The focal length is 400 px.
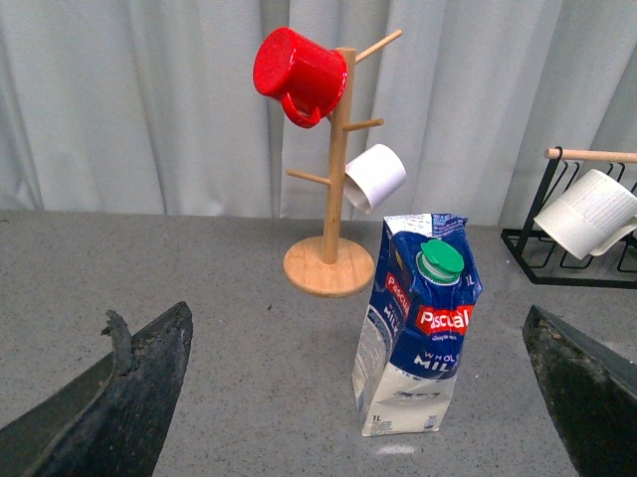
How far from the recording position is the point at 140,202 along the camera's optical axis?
0.664 metres

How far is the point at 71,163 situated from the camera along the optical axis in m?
0.618

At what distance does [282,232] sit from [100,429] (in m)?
0.588

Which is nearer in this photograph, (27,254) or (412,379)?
(412,379)

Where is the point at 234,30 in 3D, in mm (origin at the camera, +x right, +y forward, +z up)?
(-110, 521, 284)

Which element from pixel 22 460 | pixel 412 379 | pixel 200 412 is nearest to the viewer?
pixel 22 460

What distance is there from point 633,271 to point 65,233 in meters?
0.885

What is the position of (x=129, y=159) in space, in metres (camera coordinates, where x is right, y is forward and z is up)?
(-0.295, 0.622, 0.135)

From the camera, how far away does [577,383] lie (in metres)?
0.080

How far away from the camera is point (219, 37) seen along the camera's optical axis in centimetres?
52.5

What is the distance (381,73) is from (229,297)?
0.365 metres

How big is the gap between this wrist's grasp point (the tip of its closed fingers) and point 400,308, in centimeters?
21.2

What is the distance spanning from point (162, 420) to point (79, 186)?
673mm

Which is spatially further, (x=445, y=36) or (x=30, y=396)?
(x=445, y=36)

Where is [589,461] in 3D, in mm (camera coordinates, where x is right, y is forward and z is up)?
(54, 78, -43)

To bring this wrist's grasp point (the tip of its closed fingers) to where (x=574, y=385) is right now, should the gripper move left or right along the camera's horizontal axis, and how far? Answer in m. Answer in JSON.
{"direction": "right", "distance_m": 0.043}

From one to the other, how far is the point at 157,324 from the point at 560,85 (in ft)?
2.298

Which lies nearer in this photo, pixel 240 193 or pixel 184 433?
pixel 184 433

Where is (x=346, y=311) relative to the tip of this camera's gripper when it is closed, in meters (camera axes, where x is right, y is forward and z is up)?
(0.027, 0.404, -0.066)

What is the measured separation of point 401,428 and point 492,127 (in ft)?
1.525

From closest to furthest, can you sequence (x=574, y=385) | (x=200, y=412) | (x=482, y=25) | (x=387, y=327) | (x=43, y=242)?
1. (x=574, y=385)
2. (x=387, y=327)
3. (x=200, y=412)
4. (x=482, y=25)
5. (x=43, y=242)

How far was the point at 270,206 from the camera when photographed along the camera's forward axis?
2.213ft

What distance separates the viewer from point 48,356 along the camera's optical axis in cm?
41.8

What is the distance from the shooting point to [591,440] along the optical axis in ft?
0.254

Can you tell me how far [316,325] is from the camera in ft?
1.576

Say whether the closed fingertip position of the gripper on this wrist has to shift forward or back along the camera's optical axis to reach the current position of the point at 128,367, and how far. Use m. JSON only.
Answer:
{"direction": "back", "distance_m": 0.030}

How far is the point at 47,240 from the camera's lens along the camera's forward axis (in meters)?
0.589
